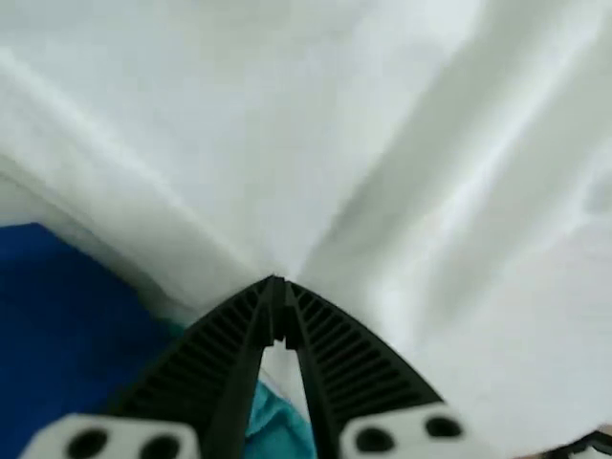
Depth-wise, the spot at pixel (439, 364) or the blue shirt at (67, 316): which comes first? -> the blue shirt at (67, 316)
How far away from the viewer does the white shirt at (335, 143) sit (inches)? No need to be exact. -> 4 in
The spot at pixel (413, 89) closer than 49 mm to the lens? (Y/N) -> N
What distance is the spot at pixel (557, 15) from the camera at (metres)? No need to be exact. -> 0.10 m
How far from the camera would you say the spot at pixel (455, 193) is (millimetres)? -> 120 mm
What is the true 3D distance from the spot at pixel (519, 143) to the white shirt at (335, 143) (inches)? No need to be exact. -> 2 in
